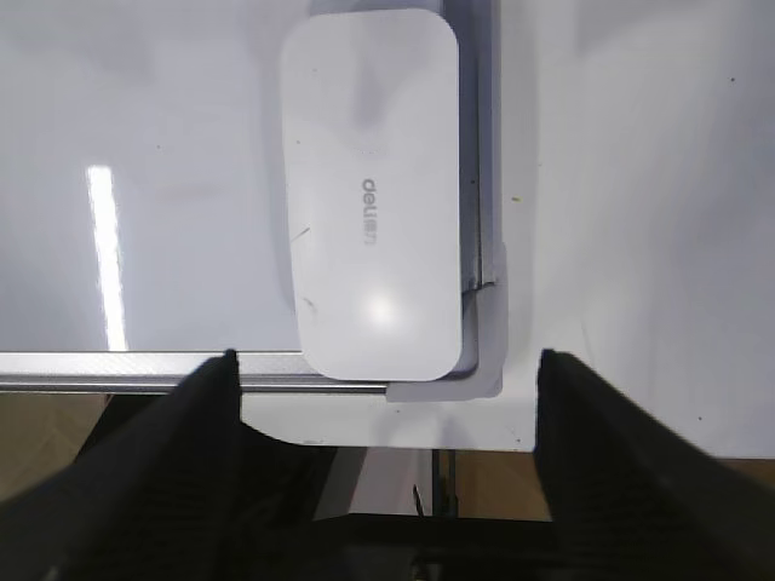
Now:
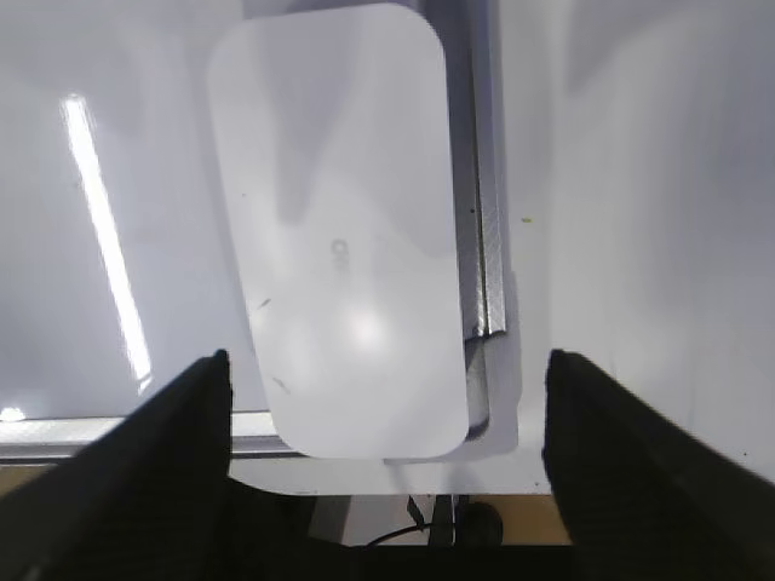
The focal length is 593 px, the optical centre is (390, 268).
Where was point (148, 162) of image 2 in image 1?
[218, 134]
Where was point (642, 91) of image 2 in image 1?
[606, 97]
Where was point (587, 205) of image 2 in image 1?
[564, 187]
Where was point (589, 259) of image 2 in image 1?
[565, 232]
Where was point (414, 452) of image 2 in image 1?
[416, 373]
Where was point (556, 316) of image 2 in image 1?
[538, 281]
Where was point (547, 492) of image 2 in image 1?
[528, 450]
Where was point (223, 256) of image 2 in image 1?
[269, 213]
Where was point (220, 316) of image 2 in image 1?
[262, 263]
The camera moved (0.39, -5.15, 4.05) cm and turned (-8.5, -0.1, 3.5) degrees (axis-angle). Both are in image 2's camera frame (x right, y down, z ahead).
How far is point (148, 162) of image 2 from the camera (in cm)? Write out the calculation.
In image 1: (218, 134)
Lens distortion: small
With the camera's turn undone = (218, 134) rotated by (8.5, 0.1, -3.5) degrees = (200, 49)
Parallax in y = 49 − 162 = -113 px
Pixels from centre = 49 − 268 = -219 px
Depth = (focal length × move down − pixels from centre × move ahead) ÷ parallax = (593 × (-5.15) − (-219) × 4.05) ÷ (-113) = (-3053.95 − (-886.95)) ÷ (-113) = -2167 ÷ (-113) = 19.2 cm
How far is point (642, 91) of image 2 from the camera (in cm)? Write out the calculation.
In image 1: (606, 97)
Lens distortion: small
With the camera's turn undone = (606, 97) rotated by (8.5, 0.1, -3.5) degrees = (606, -17)
Parallax in y = -17 − 91 = -108 px
Pixels from centre = -17 − 268 = -285 px
Depth = (focal length × move down − pixels from centre × move ahead) ÷ parallax = (593 × (-5.15) − (-285) × 4.05) ÷ (-108) = (-3053.95 − (-1154.25)) ÷ (-108) = -1899.7 ÷ (-108) = 17.6 cm
